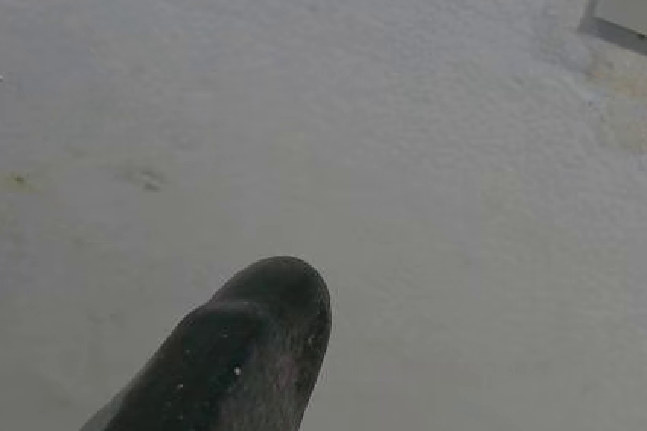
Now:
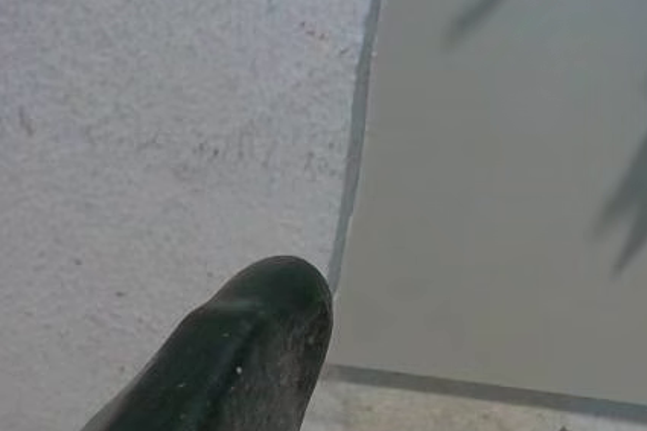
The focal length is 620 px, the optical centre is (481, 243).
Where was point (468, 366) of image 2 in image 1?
out of view
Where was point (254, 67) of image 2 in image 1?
out of view
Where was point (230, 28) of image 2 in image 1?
out of view
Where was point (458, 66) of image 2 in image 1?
out of view
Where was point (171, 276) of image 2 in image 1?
out of view
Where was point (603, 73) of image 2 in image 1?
out of view
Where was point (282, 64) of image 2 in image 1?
out of view
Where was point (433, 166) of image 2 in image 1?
out of view
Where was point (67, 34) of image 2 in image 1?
out of view
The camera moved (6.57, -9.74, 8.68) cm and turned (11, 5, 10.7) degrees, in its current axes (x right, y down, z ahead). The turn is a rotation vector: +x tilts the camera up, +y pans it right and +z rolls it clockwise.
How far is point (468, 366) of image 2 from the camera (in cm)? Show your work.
Match in image 1: out of view, so can't triangulate
Estimated depth ≈ 22.5 cm
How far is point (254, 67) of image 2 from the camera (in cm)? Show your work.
Match in image 1: out of view, so can't triangulate
Estimated depth ≈ 18.8 cm
